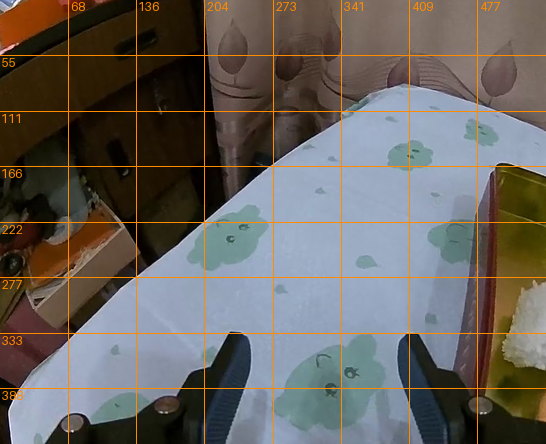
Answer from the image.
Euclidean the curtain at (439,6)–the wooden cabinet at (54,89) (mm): 607
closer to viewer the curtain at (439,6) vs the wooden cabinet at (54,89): curtain
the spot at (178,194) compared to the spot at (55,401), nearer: spot at (55,401)
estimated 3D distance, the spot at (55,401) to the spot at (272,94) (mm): 605
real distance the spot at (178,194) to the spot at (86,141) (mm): 343
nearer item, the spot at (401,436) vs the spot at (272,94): spot at (401,436)
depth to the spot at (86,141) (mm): 585
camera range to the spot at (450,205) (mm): 257
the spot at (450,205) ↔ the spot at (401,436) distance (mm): 194
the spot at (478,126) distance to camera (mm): 360
